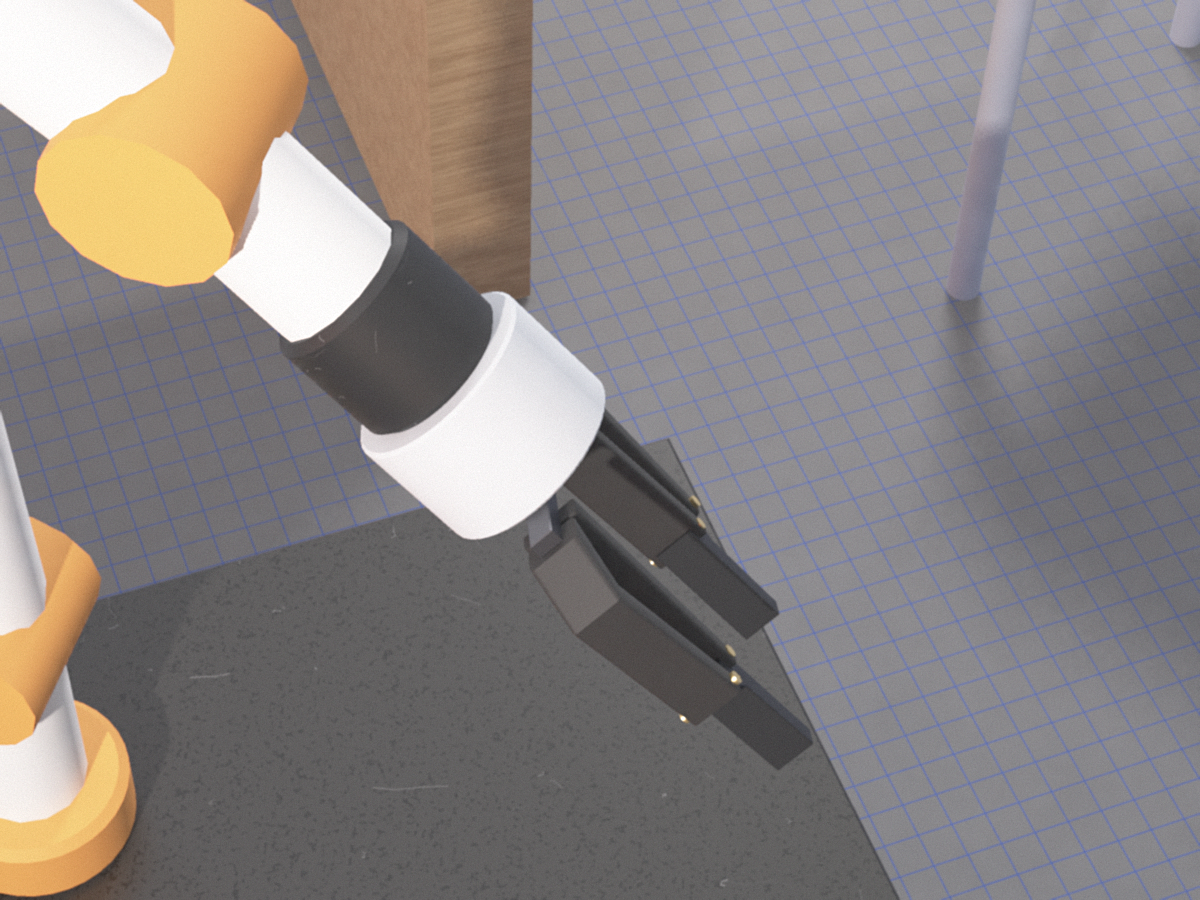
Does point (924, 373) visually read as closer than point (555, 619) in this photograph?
No

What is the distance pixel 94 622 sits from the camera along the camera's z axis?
4.171ft

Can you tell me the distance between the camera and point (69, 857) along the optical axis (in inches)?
45.91

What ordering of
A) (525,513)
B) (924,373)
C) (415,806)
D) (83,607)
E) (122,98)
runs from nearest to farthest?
(122,98)
(525,513)
(83,607)
(415,806)
(924,373)

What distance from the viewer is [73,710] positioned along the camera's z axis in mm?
1148

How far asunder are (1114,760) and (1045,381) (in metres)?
0.360

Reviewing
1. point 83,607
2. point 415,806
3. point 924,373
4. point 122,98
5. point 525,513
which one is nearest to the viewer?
point 122,98

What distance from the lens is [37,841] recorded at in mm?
1161

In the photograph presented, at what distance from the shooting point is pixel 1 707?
1.075 m

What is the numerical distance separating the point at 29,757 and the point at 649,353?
1225 mm

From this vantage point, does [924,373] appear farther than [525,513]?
Yes

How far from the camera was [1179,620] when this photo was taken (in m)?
2.157

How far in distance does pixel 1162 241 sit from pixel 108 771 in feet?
4.686

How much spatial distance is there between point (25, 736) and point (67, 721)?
0.051 metres

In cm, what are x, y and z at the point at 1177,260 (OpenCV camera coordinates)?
(48.6, -15.9, 238.7)

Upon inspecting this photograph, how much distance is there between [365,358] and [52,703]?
1.022 feet

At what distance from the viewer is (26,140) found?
2.440m

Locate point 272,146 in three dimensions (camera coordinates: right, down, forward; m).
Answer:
(-0.099, -0.091, 0.855)

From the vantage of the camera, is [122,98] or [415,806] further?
[415,806]

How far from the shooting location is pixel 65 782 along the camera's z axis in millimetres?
1160

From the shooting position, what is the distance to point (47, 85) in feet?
2.694

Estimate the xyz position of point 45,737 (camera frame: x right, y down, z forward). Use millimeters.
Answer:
(-220, 114, 1128)

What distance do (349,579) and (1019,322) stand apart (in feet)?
3.799
